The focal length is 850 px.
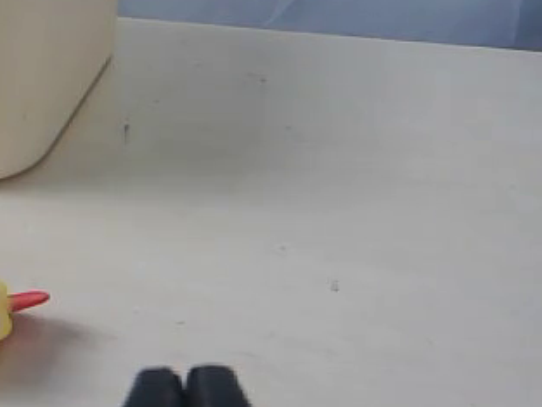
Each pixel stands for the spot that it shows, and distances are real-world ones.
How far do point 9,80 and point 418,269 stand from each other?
230 millimetres

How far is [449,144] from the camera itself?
0.55 m

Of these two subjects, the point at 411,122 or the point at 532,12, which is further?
the point at 532,12

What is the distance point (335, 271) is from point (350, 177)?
0.09 m

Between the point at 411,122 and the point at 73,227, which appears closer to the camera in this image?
the point at 73,227

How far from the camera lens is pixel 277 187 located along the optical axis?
49.1cm

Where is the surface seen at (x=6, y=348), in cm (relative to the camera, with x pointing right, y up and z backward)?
(-11.5, -6.3, -36.2)

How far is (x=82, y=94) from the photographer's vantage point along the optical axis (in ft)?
1.78

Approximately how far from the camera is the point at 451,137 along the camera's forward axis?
55.9 cm

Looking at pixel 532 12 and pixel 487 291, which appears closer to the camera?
pixel 487 291

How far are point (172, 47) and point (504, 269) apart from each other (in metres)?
0.30

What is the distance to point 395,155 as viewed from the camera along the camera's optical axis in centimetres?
53.4

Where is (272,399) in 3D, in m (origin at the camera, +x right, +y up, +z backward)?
(0.000, -0.081, -0.357)

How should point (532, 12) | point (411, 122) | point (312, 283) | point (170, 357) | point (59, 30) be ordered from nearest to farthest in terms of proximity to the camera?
point (170, 357) → point (312, 283) → point (59, 30) → point (411, 122) → point (532, 12)

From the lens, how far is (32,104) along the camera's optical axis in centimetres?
45.4

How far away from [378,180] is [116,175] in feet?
0.50

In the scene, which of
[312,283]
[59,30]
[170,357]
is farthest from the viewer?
[59,30]

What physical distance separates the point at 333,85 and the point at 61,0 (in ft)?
0.72

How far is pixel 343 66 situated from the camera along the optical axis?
631 millimetres

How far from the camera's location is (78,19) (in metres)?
0.49

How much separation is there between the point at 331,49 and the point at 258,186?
20.3cm

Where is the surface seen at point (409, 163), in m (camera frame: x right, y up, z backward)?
(0.083, 0.024, -0.527)

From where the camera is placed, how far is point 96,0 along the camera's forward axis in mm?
522
